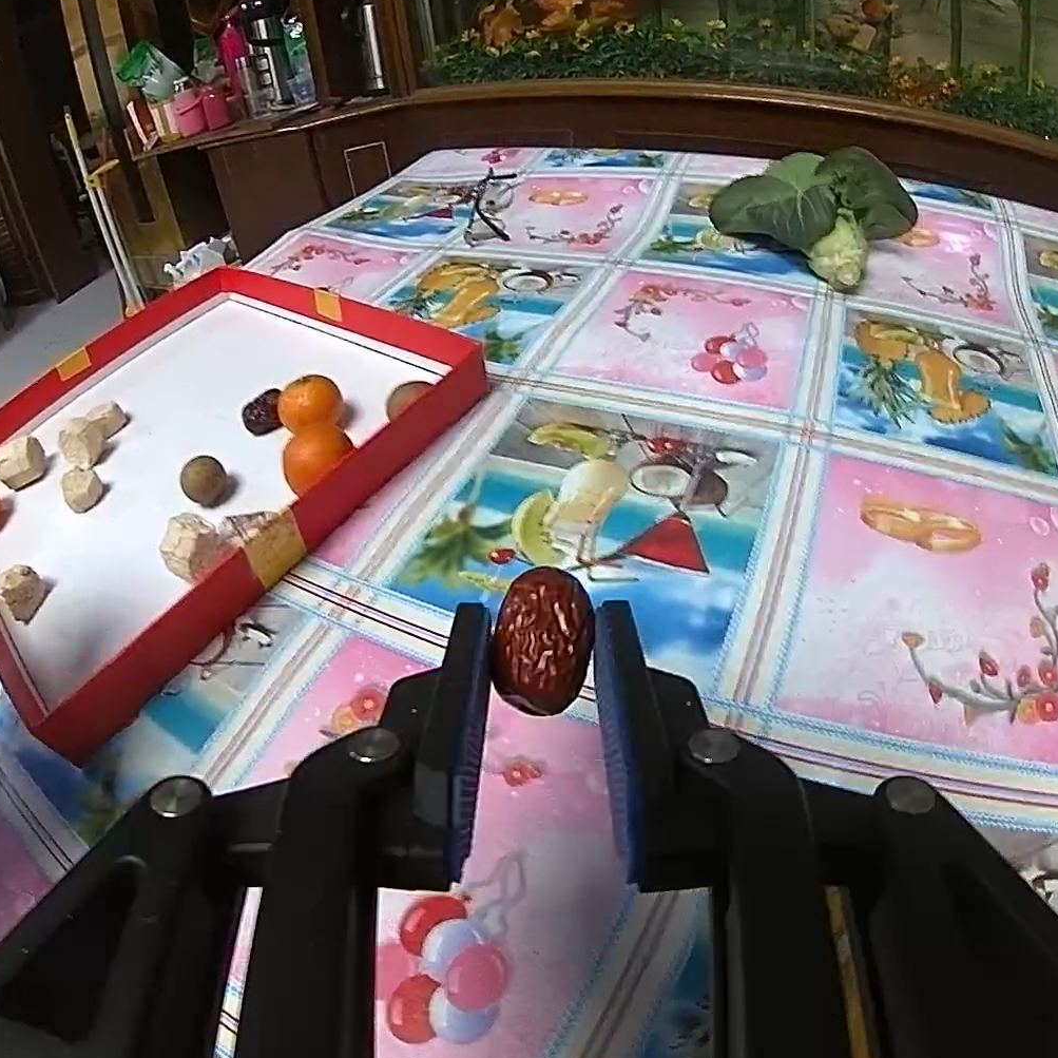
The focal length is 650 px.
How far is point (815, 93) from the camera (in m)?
0.968
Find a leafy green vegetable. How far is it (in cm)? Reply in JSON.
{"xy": [834, 205], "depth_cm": 35.2}
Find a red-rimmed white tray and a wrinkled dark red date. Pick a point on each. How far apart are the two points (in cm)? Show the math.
Red-rimmed white tray: at (113, 629), depth ≈ 21.3 cm
Wrinkled dark red date: at (541, 638), depth ≈ 10.5 cm
Gap across the image ≈ 17.4 cm
Depth gap = 21.3 - 10.5 = 10.8 cm
Straight-line distance = √(gap across the image² + depth gap²) = √(17.4² + 10.8²) = 20.5 cm
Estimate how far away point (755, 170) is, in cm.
47.8
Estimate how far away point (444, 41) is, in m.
1.248
